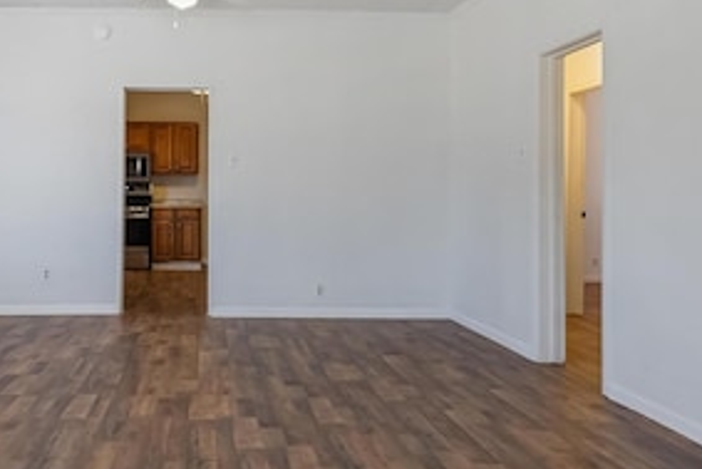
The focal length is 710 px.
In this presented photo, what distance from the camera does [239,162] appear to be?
6331 mm

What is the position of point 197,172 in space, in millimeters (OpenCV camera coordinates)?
(-2364, -946, 10489)

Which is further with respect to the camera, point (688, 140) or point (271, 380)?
point (271, 380)

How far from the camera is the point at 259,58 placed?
631cm

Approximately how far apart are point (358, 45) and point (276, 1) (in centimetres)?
92

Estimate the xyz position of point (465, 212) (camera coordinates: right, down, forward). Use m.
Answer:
(0.91, -0.21, 6.42)

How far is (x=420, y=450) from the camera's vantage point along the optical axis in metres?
3.31

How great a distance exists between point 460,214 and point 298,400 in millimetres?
3030

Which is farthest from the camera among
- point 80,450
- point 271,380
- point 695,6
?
point 271,380

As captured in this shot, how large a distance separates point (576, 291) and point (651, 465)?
4.36m

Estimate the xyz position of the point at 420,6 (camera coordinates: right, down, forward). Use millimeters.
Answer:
(554, -2005, 6350)

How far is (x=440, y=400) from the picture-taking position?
4147 millimetres

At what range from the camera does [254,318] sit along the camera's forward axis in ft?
20.8

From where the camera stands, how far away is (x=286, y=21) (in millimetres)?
6335

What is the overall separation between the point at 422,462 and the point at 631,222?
183cm

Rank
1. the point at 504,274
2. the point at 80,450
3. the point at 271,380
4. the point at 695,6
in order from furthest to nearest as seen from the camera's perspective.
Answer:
the point at 504,274
the point at 271,380
the point at 695,6
the point at 80,450

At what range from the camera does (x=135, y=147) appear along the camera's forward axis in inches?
397

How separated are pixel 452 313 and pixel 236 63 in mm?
2956

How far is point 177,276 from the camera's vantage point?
9.44 metres

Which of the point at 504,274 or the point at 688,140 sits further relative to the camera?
the point at 504,274

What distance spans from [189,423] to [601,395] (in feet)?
7.74

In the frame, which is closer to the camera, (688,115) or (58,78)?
(688,115)

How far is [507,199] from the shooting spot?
5.67m
